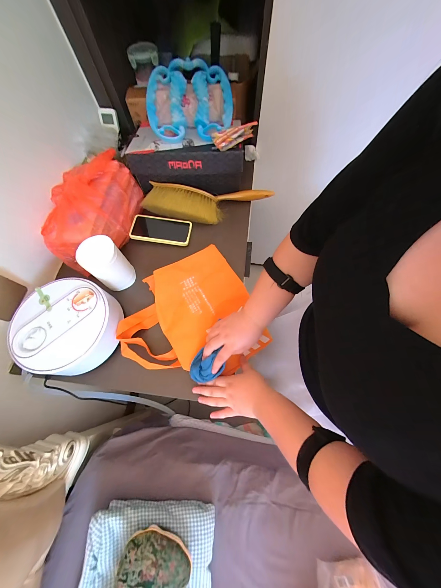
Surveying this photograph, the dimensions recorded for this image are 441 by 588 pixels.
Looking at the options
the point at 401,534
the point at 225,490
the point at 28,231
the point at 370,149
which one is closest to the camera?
the point at 401,534

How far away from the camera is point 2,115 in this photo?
0.574m

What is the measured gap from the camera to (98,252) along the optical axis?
471 millimetres

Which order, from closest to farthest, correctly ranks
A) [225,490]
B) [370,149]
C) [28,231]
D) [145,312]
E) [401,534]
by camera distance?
[401,534] → [370,149] → [145,312] → [225,490] → [28,231]

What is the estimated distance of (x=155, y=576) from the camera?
16.16 inches

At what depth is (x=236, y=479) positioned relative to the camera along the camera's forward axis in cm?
58.9

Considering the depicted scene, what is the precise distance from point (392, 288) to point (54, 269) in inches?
28.49

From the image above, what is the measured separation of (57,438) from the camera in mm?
520

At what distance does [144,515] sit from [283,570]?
361mm

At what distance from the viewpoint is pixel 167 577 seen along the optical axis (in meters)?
0.413

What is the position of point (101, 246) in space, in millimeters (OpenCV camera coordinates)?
(-270, -108, 473)

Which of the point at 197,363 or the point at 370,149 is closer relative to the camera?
the point at 370,149

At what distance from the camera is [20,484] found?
0.407 metres

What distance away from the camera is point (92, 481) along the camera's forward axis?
55.0cm

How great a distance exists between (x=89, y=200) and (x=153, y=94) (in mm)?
348

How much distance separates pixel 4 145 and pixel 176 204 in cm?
55.1

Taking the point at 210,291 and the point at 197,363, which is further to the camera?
the point at 210,291

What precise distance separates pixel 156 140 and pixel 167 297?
1.446 feet

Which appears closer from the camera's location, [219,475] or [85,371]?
[85,371]

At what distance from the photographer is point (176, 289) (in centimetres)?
51.4

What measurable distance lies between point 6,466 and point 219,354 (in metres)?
0.425

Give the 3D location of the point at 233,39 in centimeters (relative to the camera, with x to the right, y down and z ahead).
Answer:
(3.7, -73.4, 60.2)

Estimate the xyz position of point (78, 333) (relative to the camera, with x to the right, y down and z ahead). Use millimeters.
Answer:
(-286, 79, 419)
